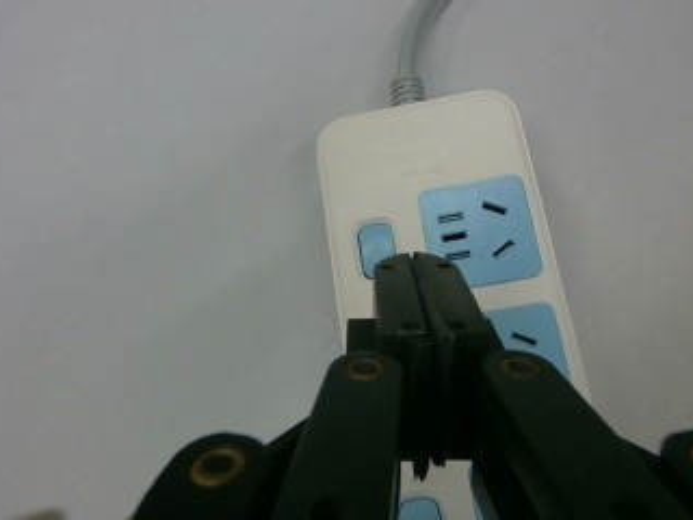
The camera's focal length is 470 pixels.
The estimated depth of pixel (72, 265) from the camera is 0.203 m.
Taking depth into account, pixel (126, 22) and pixel (237, 241) are 0.126 m apart.
Of the two, pixel (674, 252) and pixel (126, 22), the farther is pixel (126, 22).
Seen from the camera, of pixel (466, 122) and pixel (221, 278) the further one is pixel (221, 278).
Pixel (237, 241) appears at a camera distance of 0.193 m.
Pixel (319, 248) lies at roughly 0.187 m from the camera.
Pixel (466, 122) and pixel (221, 278) are 0.111 m apart.
